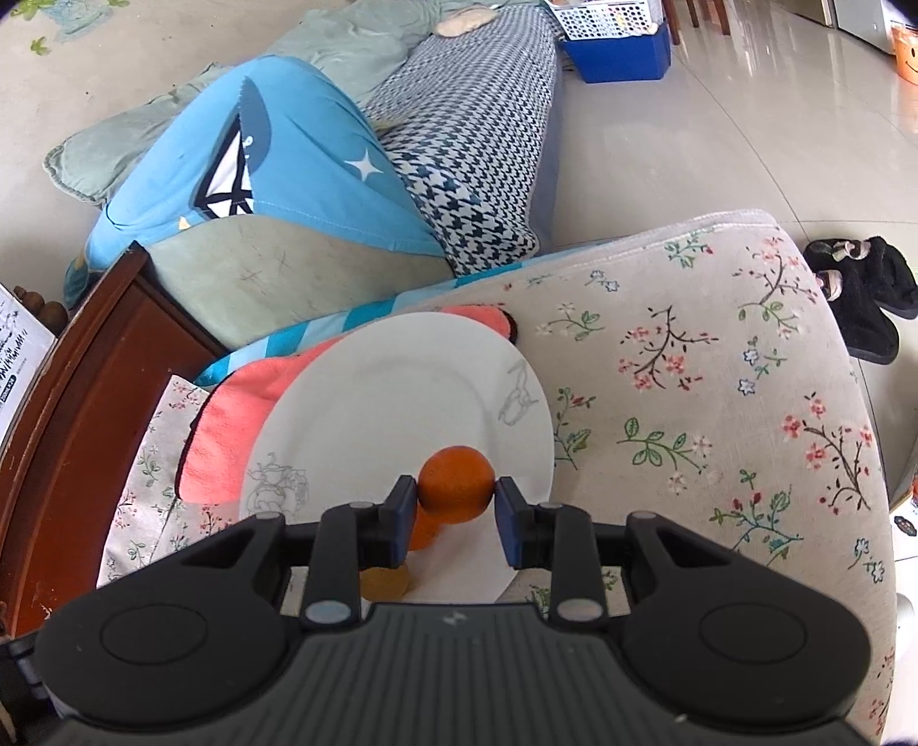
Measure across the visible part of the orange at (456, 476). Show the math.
True span ~ 2.6 cm
Opposite edges: (456, 446), (456, 523)
Span in the image = 523 - 446 = 77 px
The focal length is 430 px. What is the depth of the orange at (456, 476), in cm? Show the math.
Distance = focal length * true span / span in the image = 430 * 2.6 / 77 = 14.5 cm
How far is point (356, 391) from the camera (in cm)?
27.4
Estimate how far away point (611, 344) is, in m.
0.225
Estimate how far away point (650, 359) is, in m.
0.209
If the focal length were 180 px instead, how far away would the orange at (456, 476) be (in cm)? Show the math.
Distance = focal length * true span / span in the image = 180 * 2.6 / 77 = 6.1 cm
